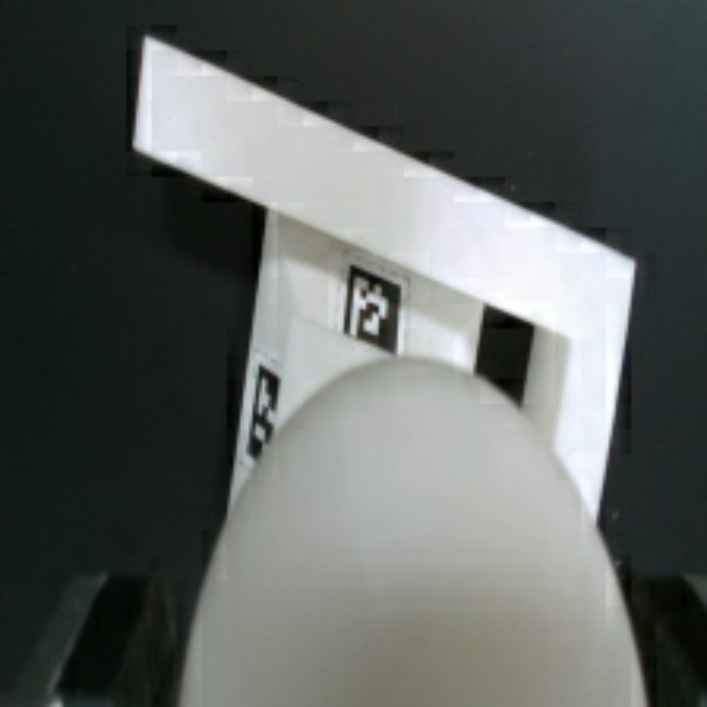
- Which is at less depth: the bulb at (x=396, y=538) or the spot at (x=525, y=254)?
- The closer one is the bulb at (x=396, y=538).
